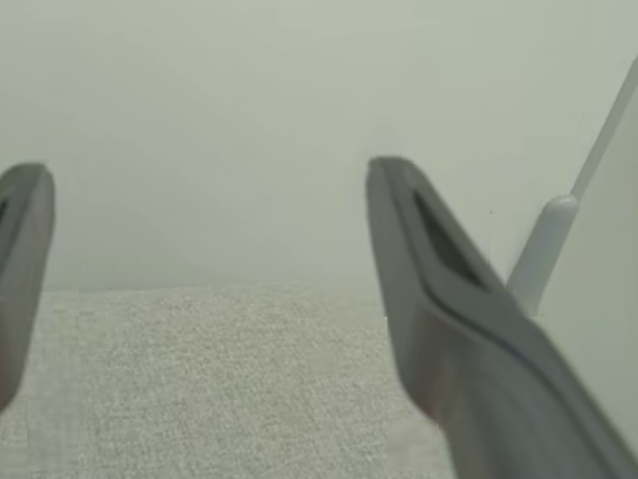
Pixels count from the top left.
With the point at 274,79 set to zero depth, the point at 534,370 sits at -559 millimeters.
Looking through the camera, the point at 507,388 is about 79 millimeters away.
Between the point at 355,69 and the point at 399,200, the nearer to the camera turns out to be the point at 399,200.
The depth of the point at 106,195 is 642 millimeters.
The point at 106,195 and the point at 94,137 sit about 57 millimeters from each other.
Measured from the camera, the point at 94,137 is 606 millimeters away.
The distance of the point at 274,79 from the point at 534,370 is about 579 millimeters.
